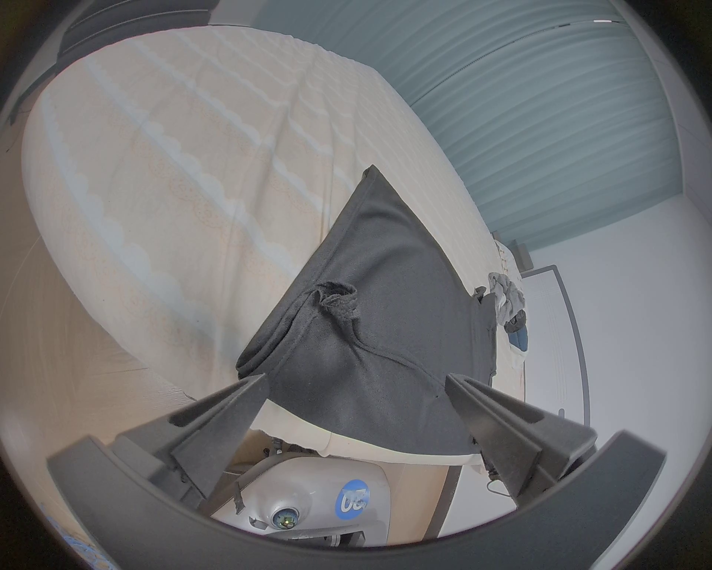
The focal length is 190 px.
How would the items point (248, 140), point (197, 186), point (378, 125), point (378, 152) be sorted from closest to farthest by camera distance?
point (197, 186), point (248, 140), point (378, 152), point (378, 125)

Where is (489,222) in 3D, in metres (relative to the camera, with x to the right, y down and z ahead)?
(1.279, -0.596, 1.548)

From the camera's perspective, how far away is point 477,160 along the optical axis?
119.9 centimetres

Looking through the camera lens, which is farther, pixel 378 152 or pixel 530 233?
pixel 530 233

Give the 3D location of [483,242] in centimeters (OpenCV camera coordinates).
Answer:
(66.2, -22.0, 86.4)

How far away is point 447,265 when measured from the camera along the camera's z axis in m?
0.360

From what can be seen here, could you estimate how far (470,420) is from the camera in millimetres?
65

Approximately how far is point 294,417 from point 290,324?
0.073 metres

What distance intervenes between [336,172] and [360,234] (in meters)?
0.092

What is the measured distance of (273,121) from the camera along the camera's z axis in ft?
0.553

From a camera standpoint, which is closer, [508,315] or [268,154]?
[268,154]

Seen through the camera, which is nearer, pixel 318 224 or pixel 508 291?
pixel 318 224

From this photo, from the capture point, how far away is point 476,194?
1.404 meters

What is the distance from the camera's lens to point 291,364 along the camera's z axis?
12.4cm

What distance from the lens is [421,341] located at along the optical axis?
0.237m

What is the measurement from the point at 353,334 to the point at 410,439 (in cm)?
15.4

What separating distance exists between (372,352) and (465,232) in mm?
624

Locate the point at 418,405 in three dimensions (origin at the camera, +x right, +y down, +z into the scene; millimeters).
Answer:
(76, 142, 200)

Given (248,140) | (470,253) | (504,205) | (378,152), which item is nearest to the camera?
(248,140)

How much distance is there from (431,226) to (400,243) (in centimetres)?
17.2

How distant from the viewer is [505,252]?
1.253 metres

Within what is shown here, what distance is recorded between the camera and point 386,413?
0.168m

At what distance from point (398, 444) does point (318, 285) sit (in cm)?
19.4
